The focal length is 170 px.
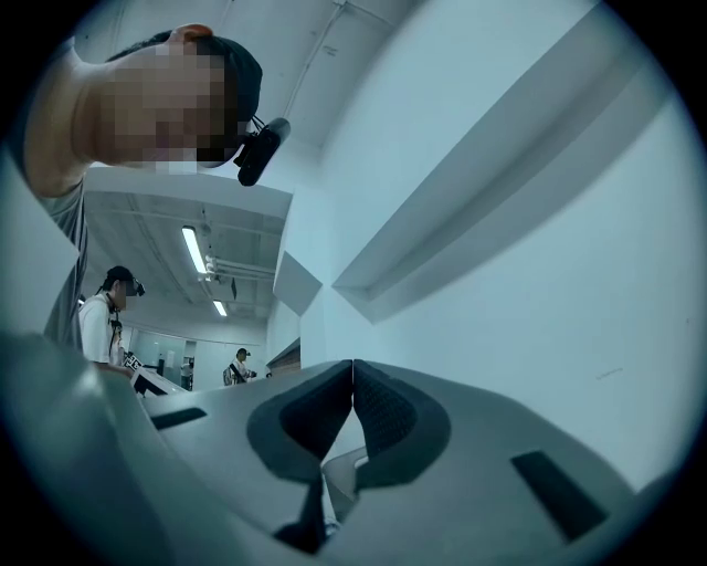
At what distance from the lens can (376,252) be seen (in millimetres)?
467

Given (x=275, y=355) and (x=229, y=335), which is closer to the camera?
(x=275, y=355)

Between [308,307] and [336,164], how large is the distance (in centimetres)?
76.6

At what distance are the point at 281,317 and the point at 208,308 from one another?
12.396ft

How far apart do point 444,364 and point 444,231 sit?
334 mm

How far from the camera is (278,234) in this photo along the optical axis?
7.402 ft

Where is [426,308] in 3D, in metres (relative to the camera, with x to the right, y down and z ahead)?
(0.193, 0.068, 0.426)

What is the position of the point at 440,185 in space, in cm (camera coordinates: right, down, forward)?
(17.1, -19.7, 28.7)

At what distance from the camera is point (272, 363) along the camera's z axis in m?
3.214

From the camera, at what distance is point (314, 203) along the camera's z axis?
80.1 centimetres

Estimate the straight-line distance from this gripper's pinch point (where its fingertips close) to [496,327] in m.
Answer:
0.332

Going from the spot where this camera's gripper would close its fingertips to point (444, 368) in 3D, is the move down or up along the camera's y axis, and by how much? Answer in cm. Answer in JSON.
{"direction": "down", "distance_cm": 15.2}

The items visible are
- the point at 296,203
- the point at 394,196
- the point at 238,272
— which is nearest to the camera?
the point at 394,196

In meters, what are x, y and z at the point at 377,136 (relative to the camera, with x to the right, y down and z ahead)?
(0.074, -0.489, 0.451)

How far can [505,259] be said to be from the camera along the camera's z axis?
26.8cm

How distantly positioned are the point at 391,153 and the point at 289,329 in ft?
4.654

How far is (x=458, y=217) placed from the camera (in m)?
0.363

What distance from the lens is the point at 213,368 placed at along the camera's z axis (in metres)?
3.325

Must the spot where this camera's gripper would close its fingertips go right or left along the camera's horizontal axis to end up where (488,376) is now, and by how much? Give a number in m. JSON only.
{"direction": "right", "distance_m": 0.278}

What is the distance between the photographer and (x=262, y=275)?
99.82 inches

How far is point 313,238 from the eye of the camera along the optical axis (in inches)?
26.96

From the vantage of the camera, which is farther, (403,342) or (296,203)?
(296,203)

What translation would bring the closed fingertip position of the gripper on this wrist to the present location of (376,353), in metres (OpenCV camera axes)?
(0.082, 0.194, 0.458)

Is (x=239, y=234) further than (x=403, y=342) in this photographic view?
Yes

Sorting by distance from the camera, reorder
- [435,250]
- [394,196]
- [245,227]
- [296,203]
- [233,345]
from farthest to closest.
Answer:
[233,345]
[245,227]
[296,203]
[435,250]
[394,196]

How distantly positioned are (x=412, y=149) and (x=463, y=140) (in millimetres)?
130

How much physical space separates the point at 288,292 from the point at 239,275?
7.561ft
